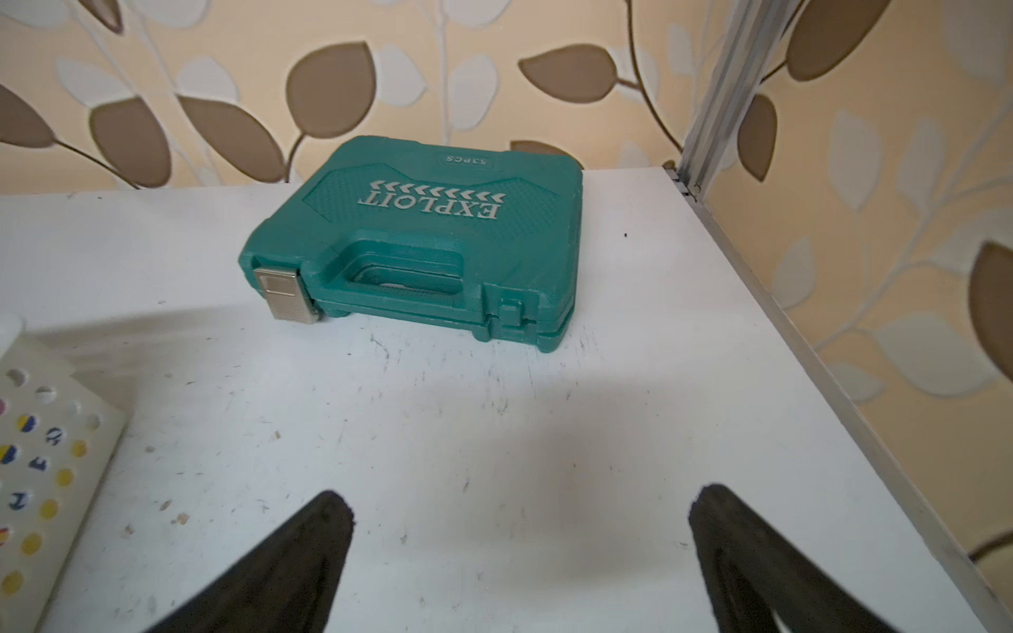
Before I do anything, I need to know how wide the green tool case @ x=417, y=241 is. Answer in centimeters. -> 24.1
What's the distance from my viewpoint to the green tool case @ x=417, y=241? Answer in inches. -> 10.3
